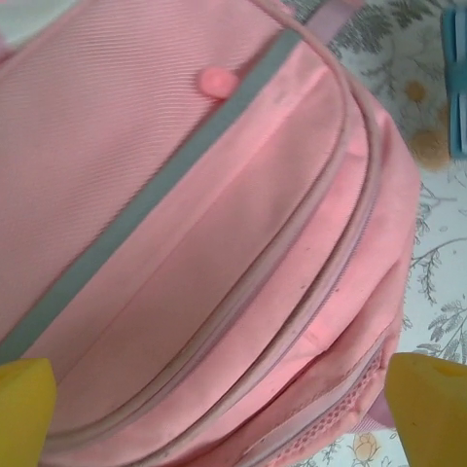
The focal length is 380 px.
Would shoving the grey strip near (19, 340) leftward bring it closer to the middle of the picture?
no
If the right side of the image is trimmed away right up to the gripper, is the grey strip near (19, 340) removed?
no
